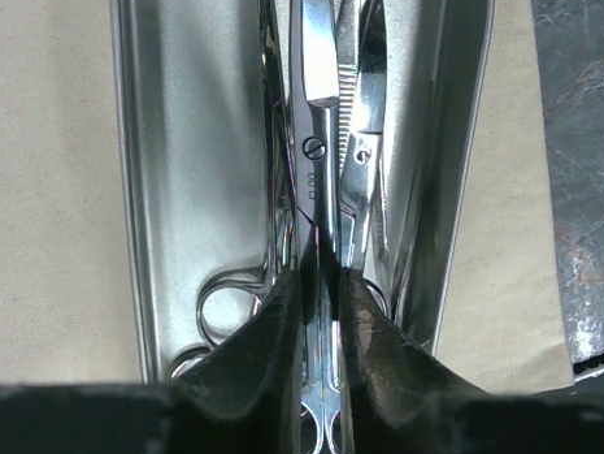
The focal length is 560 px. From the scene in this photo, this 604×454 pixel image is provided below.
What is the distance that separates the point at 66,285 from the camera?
174mm

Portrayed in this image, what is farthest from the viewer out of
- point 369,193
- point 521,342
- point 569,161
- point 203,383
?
point 521,342

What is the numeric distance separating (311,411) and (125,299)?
6.7cm

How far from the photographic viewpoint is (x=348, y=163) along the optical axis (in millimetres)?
147

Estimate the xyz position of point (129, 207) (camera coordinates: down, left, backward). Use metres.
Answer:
(-0.006, 0.050, -0.167)

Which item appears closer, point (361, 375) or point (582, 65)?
point (361, 375)

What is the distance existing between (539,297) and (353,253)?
9.5 centimetres

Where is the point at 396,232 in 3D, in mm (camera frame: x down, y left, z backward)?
(2, -32, -188)

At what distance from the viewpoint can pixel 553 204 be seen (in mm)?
196

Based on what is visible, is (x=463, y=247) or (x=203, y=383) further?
(x=463, y=247)

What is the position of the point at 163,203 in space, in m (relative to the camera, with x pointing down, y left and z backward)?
(-0.007, 0.041, -0.169)

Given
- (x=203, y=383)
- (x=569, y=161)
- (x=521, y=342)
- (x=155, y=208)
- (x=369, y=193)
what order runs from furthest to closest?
(x=521, y=342)
(x=569, y=161)
(x=155, y=208)
(x=369, y=193)
(x=203, y=383)

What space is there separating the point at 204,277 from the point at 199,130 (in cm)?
4.8

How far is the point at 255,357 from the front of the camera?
9.0 cm

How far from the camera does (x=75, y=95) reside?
5.96 inches

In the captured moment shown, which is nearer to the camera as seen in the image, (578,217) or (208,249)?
(208,249)

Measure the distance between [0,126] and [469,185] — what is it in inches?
5.46

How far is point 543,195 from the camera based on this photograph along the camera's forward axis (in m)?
0.19

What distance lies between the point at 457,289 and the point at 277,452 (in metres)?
0.13

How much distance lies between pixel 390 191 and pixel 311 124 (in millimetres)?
47

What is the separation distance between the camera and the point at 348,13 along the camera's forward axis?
140 millimetres

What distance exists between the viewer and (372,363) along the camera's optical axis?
86mm

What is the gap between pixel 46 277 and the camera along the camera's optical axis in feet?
0.56
